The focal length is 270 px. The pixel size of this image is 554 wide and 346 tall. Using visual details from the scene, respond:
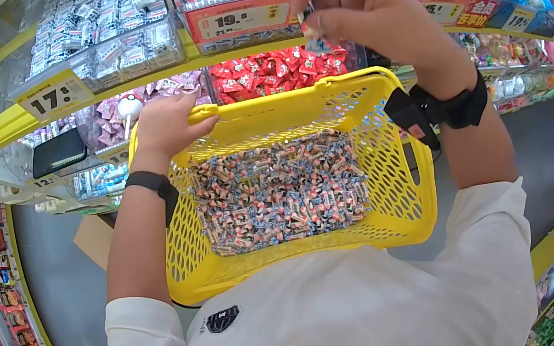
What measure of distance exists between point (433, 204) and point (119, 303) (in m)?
0.477

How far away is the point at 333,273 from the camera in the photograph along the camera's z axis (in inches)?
10.46

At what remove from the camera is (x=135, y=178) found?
1.161ft

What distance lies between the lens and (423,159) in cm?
41.4

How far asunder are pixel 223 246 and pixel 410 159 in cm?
43.6

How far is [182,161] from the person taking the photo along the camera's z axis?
547mm

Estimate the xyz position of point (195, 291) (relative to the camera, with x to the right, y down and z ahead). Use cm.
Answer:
(-11.7, 17.8, 35.7)

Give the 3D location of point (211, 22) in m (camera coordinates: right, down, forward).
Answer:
(-0.062, -0.146, 0.225)

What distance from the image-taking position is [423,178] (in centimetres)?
42.0

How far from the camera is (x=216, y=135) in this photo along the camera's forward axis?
0.494m

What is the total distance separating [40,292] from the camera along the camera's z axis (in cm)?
132.8

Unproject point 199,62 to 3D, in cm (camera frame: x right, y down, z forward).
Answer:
(-9.4, -13.6, 30.2)

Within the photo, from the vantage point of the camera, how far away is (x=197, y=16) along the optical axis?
20.7 cm

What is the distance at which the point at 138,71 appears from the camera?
277mm
